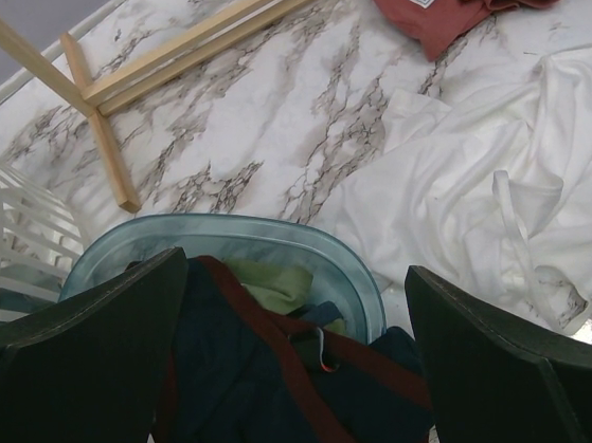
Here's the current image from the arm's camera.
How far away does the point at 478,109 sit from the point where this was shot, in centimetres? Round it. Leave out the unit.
36
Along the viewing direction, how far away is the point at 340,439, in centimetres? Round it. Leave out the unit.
24
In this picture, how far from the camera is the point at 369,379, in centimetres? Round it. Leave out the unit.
25
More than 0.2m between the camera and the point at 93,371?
no
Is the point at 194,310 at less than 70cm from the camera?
yes
